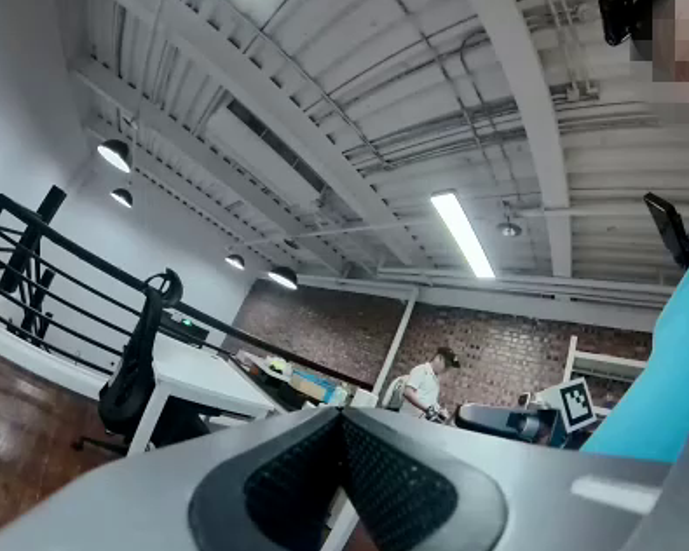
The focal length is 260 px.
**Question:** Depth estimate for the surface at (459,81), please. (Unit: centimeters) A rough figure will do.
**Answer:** 156

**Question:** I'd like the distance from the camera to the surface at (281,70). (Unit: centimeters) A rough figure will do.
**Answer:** 192

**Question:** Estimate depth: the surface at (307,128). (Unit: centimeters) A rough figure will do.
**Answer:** 237

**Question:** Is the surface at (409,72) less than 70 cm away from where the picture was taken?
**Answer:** No

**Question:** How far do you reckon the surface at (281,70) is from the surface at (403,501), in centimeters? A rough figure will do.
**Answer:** 270

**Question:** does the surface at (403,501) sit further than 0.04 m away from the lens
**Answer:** Yes

